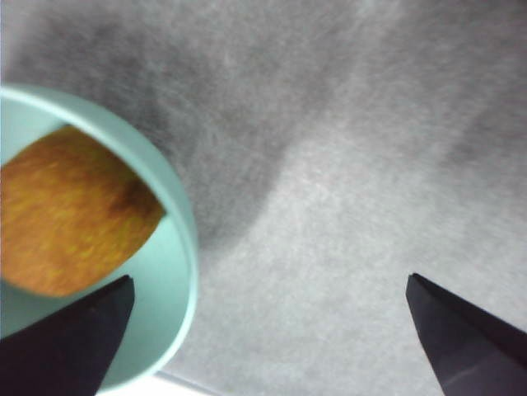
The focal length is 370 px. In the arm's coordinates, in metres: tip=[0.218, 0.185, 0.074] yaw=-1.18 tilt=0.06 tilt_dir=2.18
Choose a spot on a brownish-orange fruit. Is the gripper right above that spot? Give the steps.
Brownish-orange fruit: pixel (71, 215)
Going straight down, the gripper lands at: (278, 218)
Gap right in the picture: about -0.067 m
Gap up in the picture: about 0.020 m
Picture right, in the arm's axes = (cos(yaw), sin(yaw)) = (cos(-1.18), sin(-1.18)) = (0.381, -0.925)
Picture up, in the arm's axes = (-sin(yaw), cos(yaw)) = (0.925, 0.381)
Move = gap right * picture right + gap up * picture up = -0.067 * (0.381, -0.925) + 0.020 * (0.925, 0.381) = (-0.007, 0.070) m
New position = tip + move = (0.218, 0.185) + (-0.007, 0.070) = (0.211, 0.255) m
Distance to move = sqrt((-0.007)^2 + 0.070^2) = 0.070 m
Lined up (within 0.02 m)? 0.070 >= 0.02, so no
